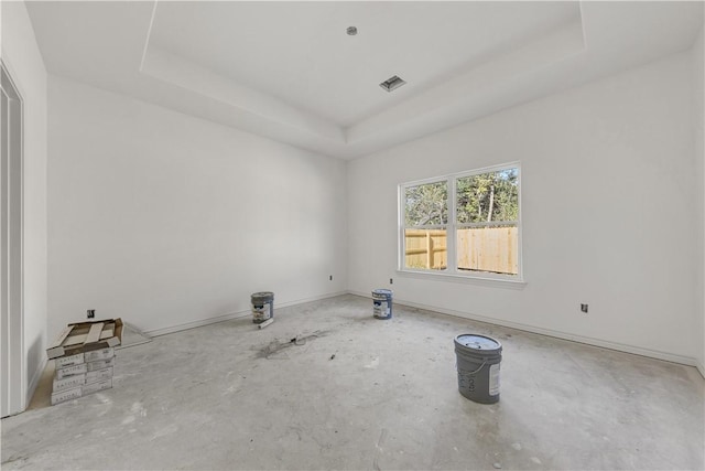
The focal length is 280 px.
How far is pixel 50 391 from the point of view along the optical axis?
231 cm

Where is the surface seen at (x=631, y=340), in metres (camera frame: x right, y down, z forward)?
(2.91, 1.09, 2.90)

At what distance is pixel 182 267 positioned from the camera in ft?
12.5

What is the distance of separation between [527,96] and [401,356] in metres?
3.44

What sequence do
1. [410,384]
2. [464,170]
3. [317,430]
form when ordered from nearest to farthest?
[317,430]
[410,384]
[464,170]

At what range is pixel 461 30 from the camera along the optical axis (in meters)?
2.75

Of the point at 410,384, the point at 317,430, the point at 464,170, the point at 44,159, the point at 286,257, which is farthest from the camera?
the point at 286,257

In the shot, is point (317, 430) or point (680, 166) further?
point (680, 166)

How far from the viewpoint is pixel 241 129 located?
4375mm

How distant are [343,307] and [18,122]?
4.21m

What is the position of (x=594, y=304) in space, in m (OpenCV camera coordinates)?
(2.70, 0.78, 3.11)

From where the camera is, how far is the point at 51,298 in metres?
2.92

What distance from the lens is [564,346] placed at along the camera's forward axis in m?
3.09

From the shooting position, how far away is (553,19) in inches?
104

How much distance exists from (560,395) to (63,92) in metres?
5.57

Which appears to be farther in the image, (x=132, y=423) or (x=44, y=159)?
(x=44, y=159)

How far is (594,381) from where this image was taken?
237 centimetres

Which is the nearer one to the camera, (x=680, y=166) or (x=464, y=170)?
(x=680, y=166)

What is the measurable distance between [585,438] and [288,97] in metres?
4.61

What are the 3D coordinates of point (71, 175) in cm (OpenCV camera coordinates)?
(-308, -65, 305)

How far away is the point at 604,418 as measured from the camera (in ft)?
6.22

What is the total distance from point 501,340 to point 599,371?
2.99 feet

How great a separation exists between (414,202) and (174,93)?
12.6 feet
